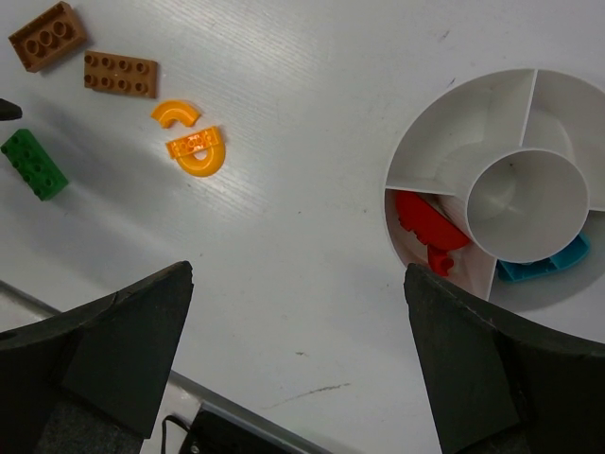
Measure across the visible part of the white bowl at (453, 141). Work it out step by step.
True size ≈ 10.4 cm
Edge pixels: (465, 233), (567, 74)
Apparent size = √((567 − 465)² + (233 − 74)²) = 189 px
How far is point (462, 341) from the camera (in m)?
0.091
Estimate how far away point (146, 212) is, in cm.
35.8
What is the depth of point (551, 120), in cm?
26.4
